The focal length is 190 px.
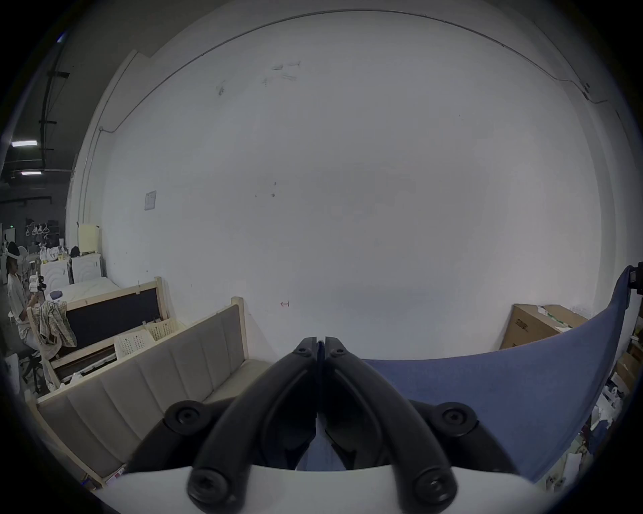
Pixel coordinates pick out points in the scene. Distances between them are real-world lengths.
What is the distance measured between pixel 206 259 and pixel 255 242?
0.398 meters

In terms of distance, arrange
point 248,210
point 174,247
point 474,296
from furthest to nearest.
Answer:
point 174,247 > point 248,210 > point 474,296

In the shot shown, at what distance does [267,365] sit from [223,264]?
64.9 cm

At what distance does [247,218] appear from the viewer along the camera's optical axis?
38.14 inches

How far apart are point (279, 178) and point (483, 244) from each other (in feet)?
3.481

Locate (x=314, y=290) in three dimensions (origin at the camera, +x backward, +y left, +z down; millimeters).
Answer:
(-919, 35, 160)

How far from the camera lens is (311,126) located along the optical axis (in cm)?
84.0

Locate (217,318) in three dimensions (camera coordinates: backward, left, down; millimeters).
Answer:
(-808, 508, 295)

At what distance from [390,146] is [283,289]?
884 mm

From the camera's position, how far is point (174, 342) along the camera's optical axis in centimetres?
53.8

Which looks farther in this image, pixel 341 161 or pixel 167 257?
pixel 167 257

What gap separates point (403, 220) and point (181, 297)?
1536 mm

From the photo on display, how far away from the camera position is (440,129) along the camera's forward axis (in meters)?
0.676

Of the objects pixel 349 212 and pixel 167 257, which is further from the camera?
pixel 167 257

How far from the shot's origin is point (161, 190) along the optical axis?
1.149 meters

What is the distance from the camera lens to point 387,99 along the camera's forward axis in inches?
28.59

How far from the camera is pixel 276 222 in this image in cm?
93.2

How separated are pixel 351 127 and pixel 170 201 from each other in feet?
4.463

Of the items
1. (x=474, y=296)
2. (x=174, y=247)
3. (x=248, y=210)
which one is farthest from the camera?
(x=174, y=247)

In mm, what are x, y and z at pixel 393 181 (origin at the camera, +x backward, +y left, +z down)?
(-777, -323, -345)

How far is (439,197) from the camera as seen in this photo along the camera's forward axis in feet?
2.393

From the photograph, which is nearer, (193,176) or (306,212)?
(306,212)

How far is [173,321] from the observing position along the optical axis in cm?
118.7
